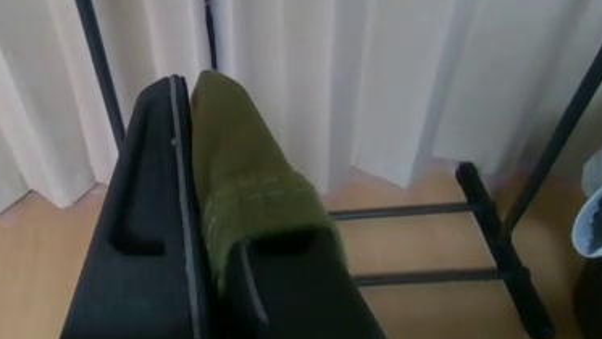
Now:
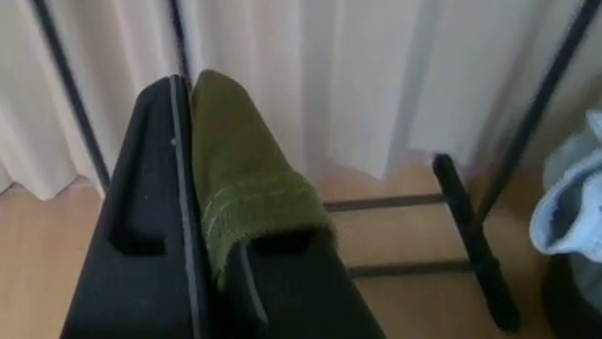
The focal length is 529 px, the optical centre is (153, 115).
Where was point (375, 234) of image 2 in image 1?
[400, 242]
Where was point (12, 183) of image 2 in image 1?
[29, 190]
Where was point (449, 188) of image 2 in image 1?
[474, 196]
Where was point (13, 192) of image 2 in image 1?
[30, 200]
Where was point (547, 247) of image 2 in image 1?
[590, 251]
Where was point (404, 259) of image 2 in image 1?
[430, 267]
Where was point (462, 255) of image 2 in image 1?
[489, 264]
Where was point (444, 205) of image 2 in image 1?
[469, 214]
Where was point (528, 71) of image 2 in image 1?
[558, 78]
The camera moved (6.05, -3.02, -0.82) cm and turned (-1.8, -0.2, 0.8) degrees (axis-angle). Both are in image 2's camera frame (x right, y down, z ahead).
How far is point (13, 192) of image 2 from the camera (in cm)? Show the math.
Match in image 1: (30, 200)
Lens distortion: small
Corrected for the turn = (30, 200) rotated by (1.8, 0.2, -0.8) degrees = (34, 185)
Disparity in x = 34 − 13 = 21 px
Pixels from centre = 34 − 153 = -119 px
Depth = (focal length × move right − pixels from centre × move ahead) / disparity = (529 × 6.05 − (-119) × (-0.82)) / 21 = (3200.45 − 97.58) / 21 = 3102.87 / 21 = 147.8 cm
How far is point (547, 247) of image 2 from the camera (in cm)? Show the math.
Match in image 1: (590, 251)
Lens distortion: small
Corrected for the turn = (590, 251) rotated by (1.8, 0.2, -0.8) degrees = (592, 228)
Disparity in x = 592 − 547 = 45 px
Pixels from centre = 592 − 153 = 439 px
Depth = (focal length × move right − pixels from centre × move ahead) / disparity = (529 × 6.05 − 439 × (-0.82)) / 45 = (3200.45 − (-359.98)) / 45 = 3560.43 / 45 = 79.1 cm
